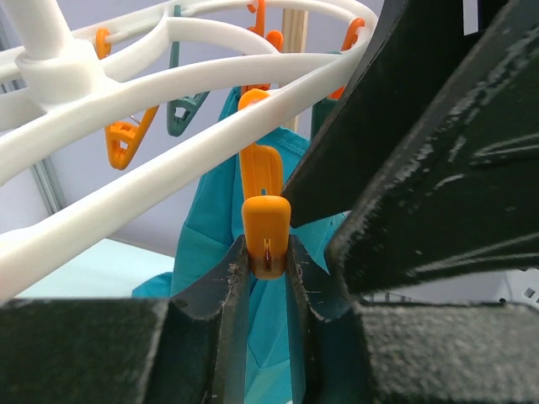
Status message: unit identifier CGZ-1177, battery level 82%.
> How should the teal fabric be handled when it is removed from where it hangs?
Whatever is holding the fabric should be released first, so that the cloth is not pulled or stretched.
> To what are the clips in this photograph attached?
The clips are attached to a white plastic rack made of curved and straight bars.
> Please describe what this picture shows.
The picture shows dark gripper fingers closing around an orange clip on a white plastic hanging rack, with a teal cloth hanging behind it and other orange and green clips nearby.
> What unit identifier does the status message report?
The status message reports the unit identifier CGZ-1177.
